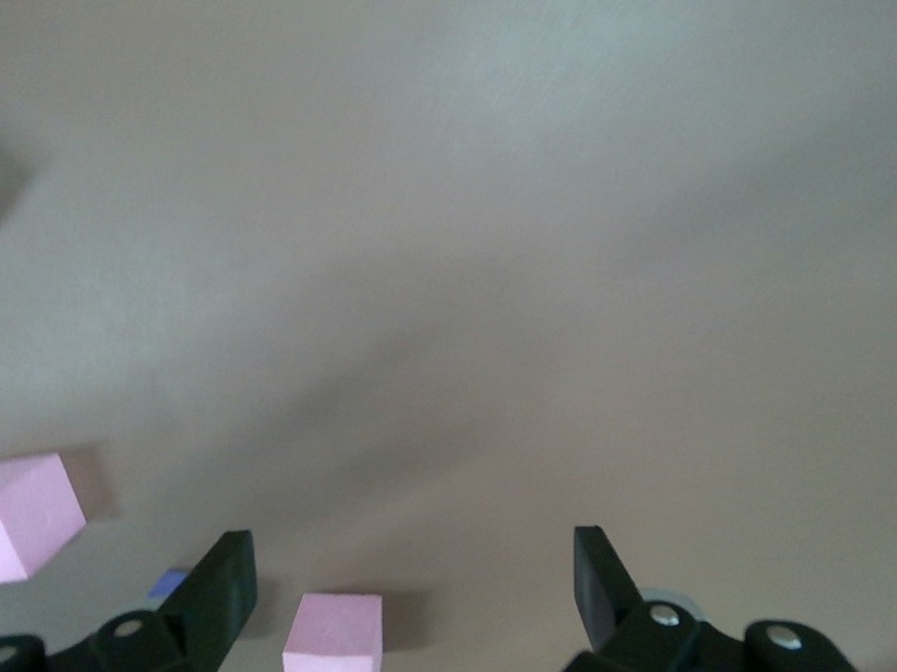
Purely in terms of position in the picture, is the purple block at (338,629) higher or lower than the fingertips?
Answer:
Lower.
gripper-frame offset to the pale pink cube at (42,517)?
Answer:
10.7 inches to the left, 3.5 inches down and 8.0 inches forward.
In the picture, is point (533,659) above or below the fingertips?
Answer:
Below.
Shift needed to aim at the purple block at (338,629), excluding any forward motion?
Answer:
2.8 inches to the left and 7.2 inches down.
